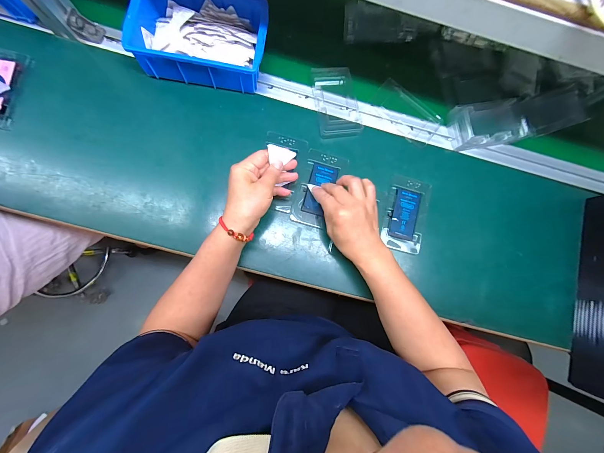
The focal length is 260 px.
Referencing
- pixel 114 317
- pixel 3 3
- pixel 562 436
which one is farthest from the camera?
pixel 562 436

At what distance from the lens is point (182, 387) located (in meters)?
0.20

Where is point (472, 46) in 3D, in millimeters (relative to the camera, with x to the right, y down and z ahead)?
(329, -346, 508)

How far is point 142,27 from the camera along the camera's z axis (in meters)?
0.42

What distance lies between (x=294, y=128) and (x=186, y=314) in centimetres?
33.9

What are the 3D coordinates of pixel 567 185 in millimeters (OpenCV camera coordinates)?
(500, -77, 497)

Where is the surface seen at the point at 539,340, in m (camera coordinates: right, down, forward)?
(0.407, 0.196, 0.452)

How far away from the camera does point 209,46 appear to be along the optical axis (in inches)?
16.55

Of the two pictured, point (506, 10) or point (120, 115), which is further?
point (120, 115)

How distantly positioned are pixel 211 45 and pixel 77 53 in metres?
0.25

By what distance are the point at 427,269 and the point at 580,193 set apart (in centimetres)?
34.4

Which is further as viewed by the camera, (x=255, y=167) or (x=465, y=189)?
(x=465, y=189)

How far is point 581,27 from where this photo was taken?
27.8cm

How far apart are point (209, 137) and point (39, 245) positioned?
47.4cm

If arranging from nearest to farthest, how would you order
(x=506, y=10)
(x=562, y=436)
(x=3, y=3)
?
(x=506, y=10) < (x=3, y=3) < (x=562, y=436)

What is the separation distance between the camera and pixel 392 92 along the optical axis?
48.7 cm

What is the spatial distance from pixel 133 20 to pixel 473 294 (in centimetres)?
70.1

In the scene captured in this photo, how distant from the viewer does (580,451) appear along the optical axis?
1182mm

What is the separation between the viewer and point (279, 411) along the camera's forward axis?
0.17m

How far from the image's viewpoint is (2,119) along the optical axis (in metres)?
0.42

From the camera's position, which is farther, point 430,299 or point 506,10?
point 430,299

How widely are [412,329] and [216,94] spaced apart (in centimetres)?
49.4

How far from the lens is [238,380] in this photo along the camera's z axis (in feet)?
0.73
